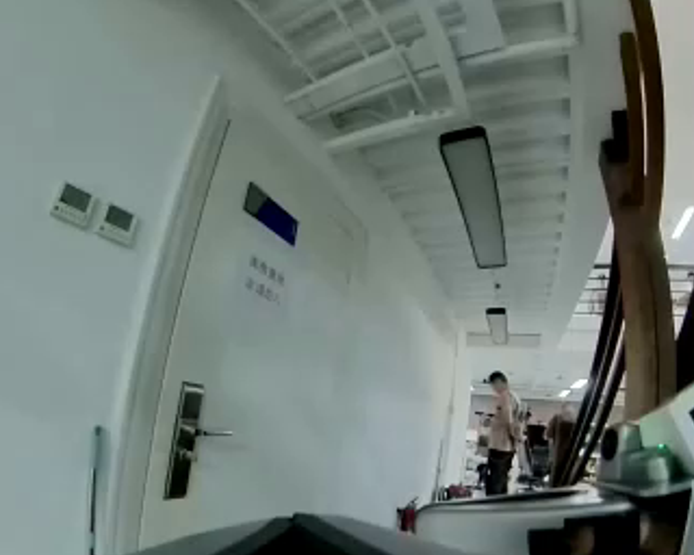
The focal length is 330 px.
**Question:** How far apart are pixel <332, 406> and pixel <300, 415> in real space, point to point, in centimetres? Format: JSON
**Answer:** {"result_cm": 27}

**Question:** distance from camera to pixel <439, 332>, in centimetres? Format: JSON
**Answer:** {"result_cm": 341}

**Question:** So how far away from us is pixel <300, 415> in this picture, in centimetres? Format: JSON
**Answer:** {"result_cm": 122}

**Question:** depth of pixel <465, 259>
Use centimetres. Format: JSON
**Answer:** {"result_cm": 309}

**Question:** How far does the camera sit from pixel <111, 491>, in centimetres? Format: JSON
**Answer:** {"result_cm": 53}

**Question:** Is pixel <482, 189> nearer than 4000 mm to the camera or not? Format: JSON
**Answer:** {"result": true}

